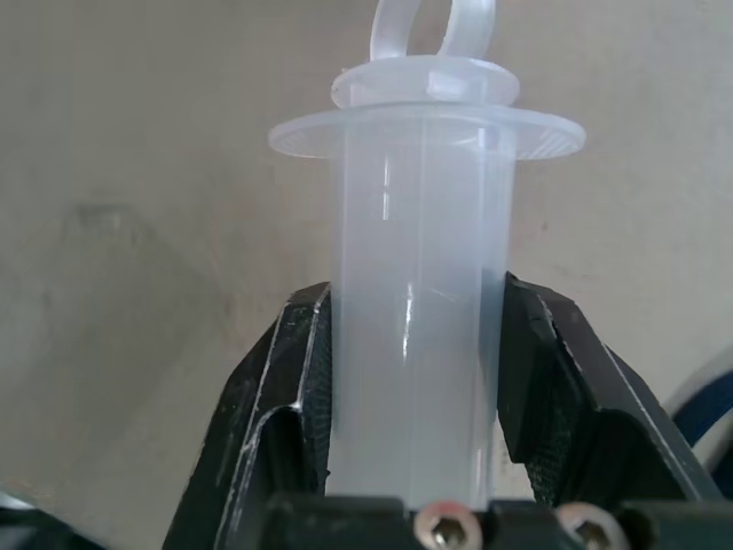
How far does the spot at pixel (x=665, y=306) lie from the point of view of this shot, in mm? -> Roughly 143 millimeters from the viewpoint.
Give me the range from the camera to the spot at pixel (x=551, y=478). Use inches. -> About 2.6 inches.
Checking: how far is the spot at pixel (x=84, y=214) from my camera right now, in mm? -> Close to 119 millimeters.
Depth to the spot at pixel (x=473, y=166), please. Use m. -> 0.077 meters from the camera.
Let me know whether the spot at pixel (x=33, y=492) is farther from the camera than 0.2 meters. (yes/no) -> No
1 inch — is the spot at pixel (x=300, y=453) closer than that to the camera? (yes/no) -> No
